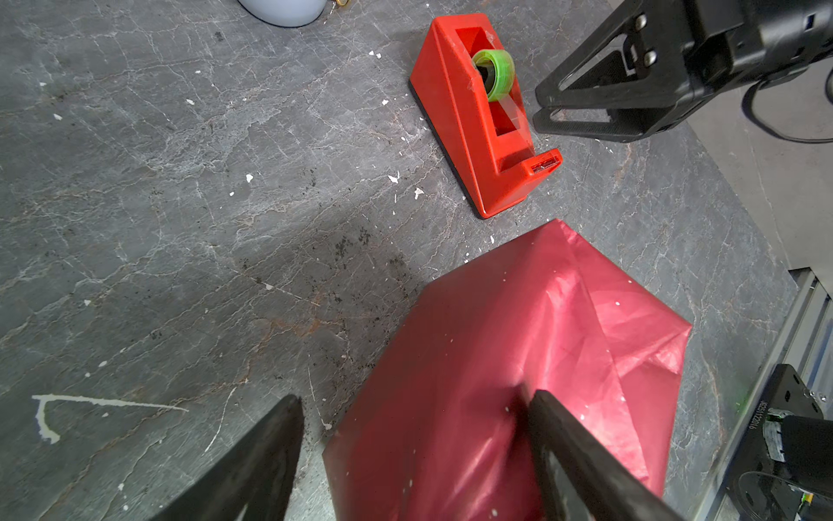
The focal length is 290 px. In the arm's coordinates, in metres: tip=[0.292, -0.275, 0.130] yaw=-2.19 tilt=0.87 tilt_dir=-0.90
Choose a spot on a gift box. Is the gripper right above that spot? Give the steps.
Gift box: at (536, 317)
Where the gripper would land: (409, 412)
Offset right in the image ≈ 0.039 m
Offset up in the image ≈ 0.028 m
Image right, in the arm's axes = (cos(yaw), sin(yaw)) = (cos(-2.19), sin(-2.19)) = (-0.580, -0.814)
Image up, in the arm's axes = (-sin(yaw), cos(yaw)) = (0.814, -0.580)
Move = offset right × image right + offset up × image up = 0.039 × (-0.580, -0.814) + 0.028 × (0.814, -0.580) = (0.000, -0.048) m
New position = tip + move = (0.292, -0.275) + (0.000, -0.048) = (0.292, -0.323) m
Distance to move = √(0.000² + (-0.048)²) = 0.048 m
Lined up (within 0.02 m)? 0.048 ≥ 0.02, so no
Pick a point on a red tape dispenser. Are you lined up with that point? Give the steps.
Red tape dispenser: at (464, 82)
Where the gripper would land: (409, 412)
Offset right in the image ≈ 0.060 m
Offset up in the image ≈ 0.211 m
Image right, in the arm's axes = (cos(yaw), sin(yaw)) = (cos(-2.19), sin(-2.19)) = (-0.580, -0.814)
Image up, in the arm's axes = (-sin(yaw), cos(yaw)) = (0.814, -0.580)
Move = offset right × image right + offset up × image up = 0.060 × (-0.580, -0.814) + 0.211 × (0.814, -0.580) = (0.137, -0.171) m
New position = tip + move = (0.292, -0.275) + (0.137, -0.171) = (0.429, -0.446) m
Distance to move = √(0.137² + (-0.171)²) = 0.219 m
Lined up (within 0.02 m)? 0.219 ≥ 0.02, so no
